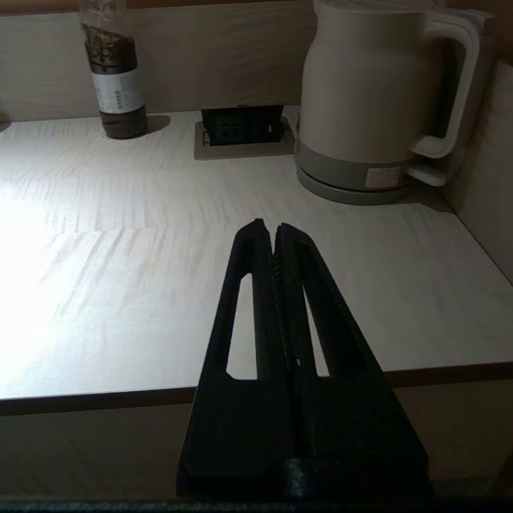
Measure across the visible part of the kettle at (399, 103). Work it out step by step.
Real size ≈ 16.8 cm
Edges: (302, 93), (475, 111)
Size in the image = √((475 - 302)² + (111 - 93)²) = 174 px
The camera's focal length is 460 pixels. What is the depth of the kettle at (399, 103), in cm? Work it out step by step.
Depth = focal length × real size / size in the image = 460 × 16.8 / 174 = 44.4 cm
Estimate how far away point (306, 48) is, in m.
0.679
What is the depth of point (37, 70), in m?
0.677
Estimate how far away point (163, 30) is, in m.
0.654
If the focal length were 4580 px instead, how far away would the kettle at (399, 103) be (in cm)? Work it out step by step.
Depth = focal length × real size / size in the image = 4580 × 16.8 / 174 = 442.2 cm
